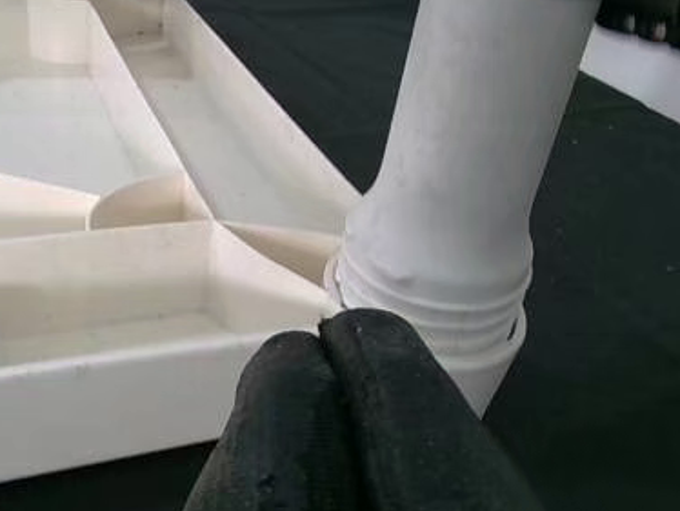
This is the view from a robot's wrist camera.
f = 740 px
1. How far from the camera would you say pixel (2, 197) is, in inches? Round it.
8 in
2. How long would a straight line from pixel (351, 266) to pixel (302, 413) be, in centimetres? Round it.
11 cm
